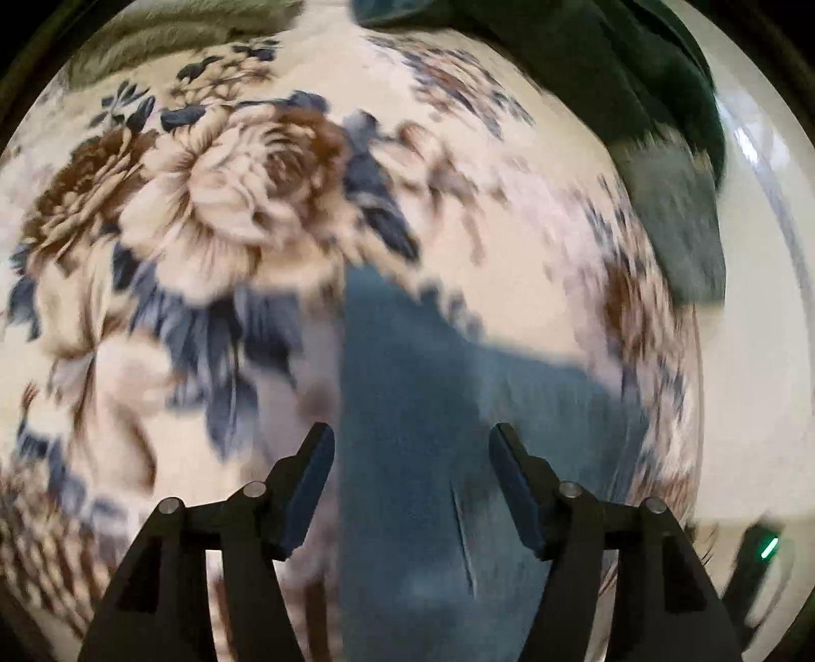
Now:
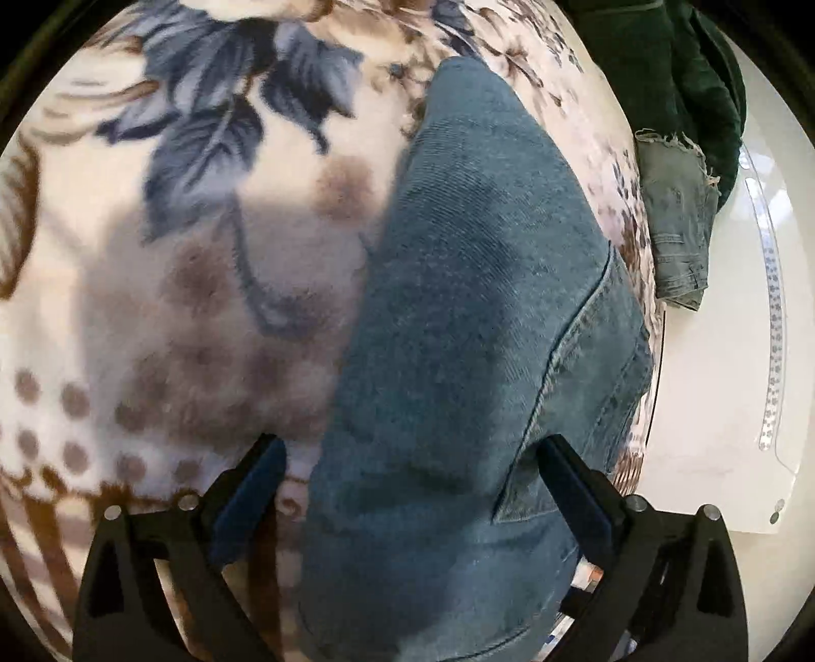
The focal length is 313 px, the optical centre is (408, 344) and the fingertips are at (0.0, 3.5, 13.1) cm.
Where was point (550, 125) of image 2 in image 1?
[489, 236]
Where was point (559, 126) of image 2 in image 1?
[502, 226]
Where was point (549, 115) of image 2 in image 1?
[487, 223]
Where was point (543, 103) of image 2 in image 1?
[478, 212]
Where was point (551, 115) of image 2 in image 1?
[490, 220]
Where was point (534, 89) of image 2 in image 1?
[464, 205]
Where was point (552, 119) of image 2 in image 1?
[492, 224]
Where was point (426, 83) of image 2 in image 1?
[346, 292]
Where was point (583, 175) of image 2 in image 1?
[539, 264]
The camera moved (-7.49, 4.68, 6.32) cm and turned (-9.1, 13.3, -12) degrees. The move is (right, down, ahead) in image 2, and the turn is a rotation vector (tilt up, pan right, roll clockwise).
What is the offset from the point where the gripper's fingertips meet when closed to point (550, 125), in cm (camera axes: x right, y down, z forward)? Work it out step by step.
Same point in image 1: (489, 236)
Lens distortion: too large to triangulate
Depth ≈ 18.1 cm
Right of the camera ≈ 11.1 cm
Down from the camera ≈ -17.1 cm
From the fingertips = (right, down, depth) - fingertips = (11.1, -17.1, 18.1) - (0.0, 3.5, 13.1) = (11.1, -20.6, 5.0) cm
Between the fingers? no
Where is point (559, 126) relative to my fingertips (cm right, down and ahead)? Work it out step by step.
Same point in image 1: (502, 226)
Lens distortion: too large to triangulate
Depth ≈ 19.1 cm
Right of the camera ≈ 12.6 cm
Down from the camera ≈ -18.3 cm
From the fingertips = (right, down, depth) - fingertips = (12.6, -18.3, 19.1) - (0.0, 3.5, 13.1) = (12.6, -21.8, 6.0) cm
Between the fingers? no
